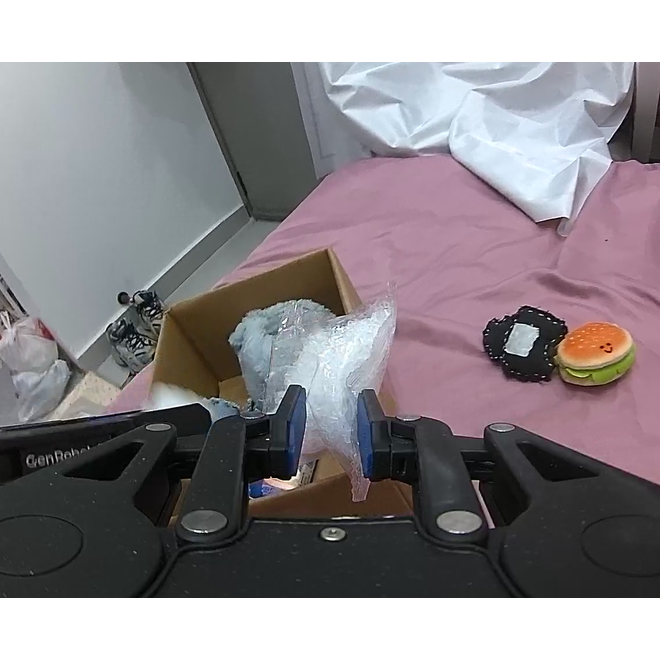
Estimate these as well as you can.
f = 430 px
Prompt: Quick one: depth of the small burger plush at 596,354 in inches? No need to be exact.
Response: 10 inches.

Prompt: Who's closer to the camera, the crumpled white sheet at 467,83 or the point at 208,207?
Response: The crumpled white sheet at 467,83.

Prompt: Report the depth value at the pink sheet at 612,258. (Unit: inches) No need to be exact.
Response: 14 inches.

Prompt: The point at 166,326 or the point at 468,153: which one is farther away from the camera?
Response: The point at 468,153.

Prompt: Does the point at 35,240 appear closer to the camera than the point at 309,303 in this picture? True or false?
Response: False.

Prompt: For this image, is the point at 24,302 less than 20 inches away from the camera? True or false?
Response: False.

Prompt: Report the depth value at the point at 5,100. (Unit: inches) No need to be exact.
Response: 33 inches.

